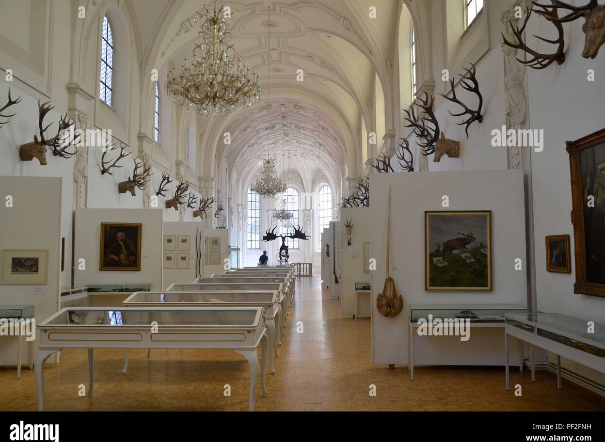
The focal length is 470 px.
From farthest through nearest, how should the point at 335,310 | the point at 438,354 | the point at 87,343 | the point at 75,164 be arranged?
the point at 335,310, the point at 75,164, the point at 438,354, the point at 87,343

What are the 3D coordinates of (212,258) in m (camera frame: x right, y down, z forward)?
(-3.34, 1.37, 17.40)

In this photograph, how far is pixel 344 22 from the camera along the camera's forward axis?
15.5 metres

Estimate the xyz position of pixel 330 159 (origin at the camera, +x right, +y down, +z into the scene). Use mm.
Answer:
(2268, -4989, 38422)

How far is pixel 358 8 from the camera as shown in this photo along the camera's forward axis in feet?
47.2

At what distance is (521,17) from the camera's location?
265 inches

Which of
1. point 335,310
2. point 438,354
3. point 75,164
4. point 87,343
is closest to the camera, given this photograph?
point 87,343

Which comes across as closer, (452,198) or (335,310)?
(452,198)

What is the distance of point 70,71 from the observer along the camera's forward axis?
10370mm

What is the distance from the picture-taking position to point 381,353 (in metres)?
6.57

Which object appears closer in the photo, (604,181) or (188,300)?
(604,181)

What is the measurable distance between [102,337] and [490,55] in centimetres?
715

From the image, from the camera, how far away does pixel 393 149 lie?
14927 mm

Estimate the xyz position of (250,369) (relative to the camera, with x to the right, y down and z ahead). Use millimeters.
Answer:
(-485, 1380, 4379)

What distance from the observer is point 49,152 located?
943cm

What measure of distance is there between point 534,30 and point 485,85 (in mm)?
1672

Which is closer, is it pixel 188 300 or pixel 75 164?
pixel 188 300

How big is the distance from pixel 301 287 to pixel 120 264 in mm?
12191

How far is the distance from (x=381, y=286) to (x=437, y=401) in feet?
5.97

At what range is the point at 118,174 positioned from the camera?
13059 mm

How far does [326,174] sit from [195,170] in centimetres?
2005

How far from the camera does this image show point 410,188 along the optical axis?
664 cm

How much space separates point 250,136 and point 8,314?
27675 millimetres
